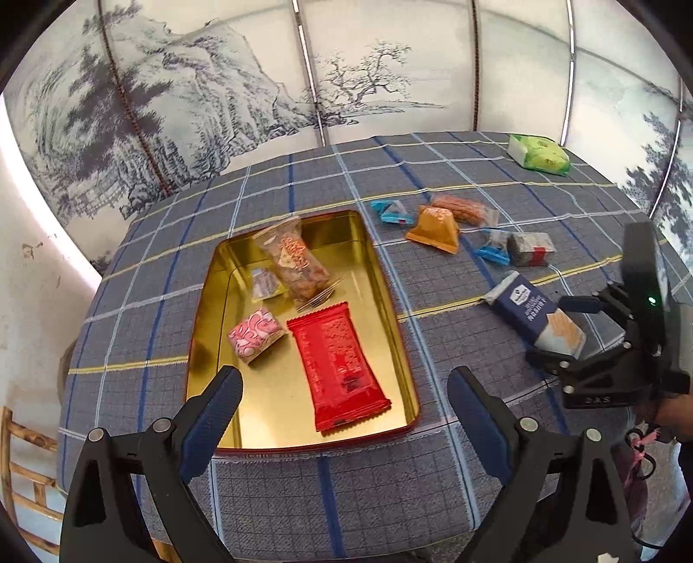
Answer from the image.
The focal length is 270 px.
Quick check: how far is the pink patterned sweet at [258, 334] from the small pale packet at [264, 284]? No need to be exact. Approximately 6 cm
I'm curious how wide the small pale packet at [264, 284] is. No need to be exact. Approximately 3 cm
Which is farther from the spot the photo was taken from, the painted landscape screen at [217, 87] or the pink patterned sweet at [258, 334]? The painted landscape screen
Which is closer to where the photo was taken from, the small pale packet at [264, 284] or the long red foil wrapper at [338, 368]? The long red foil wrapper
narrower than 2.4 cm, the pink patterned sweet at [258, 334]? No
